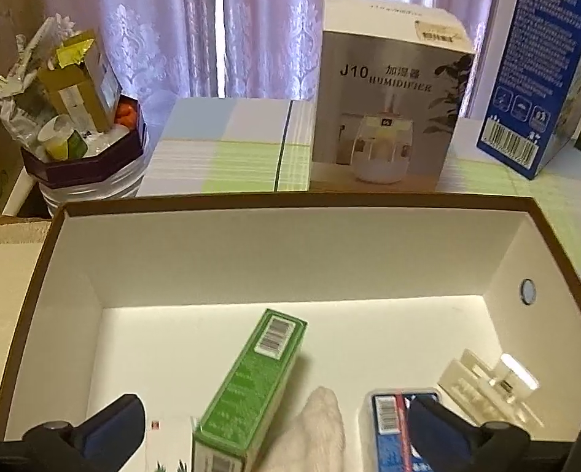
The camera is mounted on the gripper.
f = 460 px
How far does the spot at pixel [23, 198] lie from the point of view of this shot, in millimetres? 946 mm.
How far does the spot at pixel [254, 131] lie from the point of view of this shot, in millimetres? 544 mm.
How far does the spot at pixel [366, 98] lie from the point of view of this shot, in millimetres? 384 mm.
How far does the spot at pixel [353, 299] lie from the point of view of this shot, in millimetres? 367 mm.
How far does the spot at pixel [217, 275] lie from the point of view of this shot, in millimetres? 331 mm.
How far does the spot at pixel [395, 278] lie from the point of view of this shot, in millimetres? 352 mm.
